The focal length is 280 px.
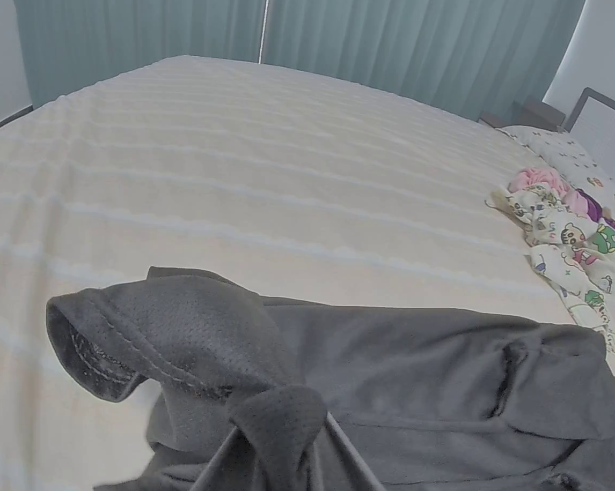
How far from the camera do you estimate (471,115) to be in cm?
150.8

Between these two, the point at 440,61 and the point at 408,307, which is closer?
the point at 408,307

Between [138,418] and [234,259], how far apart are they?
0.14 m

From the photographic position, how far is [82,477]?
90mm

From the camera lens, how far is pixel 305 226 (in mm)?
288

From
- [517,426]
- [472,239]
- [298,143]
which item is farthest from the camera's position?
[298,143]

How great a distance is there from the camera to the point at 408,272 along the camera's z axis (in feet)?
0.90

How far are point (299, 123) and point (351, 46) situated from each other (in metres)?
1.12

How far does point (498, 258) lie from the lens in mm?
340

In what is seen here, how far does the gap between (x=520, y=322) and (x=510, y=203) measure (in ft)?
0.96

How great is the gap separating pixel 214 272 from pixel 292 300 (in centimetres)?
6.7

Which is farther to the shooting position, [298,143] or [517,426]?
[298,143]

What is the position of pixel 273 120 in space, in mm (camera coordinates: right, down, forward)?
(-61, -237, 504)

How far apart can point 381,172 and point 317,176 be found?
0.12 m

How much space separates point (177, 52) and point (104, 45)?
1.619 feet

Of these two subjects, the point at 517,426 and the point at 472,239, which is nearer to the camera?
the point at 517,426

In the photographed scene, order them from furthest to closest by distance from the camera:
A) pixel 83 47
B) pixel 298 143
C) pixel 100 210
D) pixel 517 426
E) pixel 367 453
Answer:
1. pixel 83 47
2. pixel 298 143
3. pixel 100 210
4. pixel 517 426
5. pixel 367 453

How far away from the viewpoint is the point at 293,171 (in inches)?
14.59

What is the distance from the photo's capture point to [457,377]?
0.18 meters

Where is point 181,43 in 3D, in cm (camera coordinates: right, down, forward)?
(-66.9, -113.4, 125.6)

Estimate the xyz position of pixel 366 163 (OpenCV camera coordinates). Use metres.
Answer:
(0.097, -0.134, 0.446)

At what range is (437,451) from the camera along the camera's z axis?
14.1cm

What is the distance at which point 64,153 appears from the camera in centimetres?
29.9
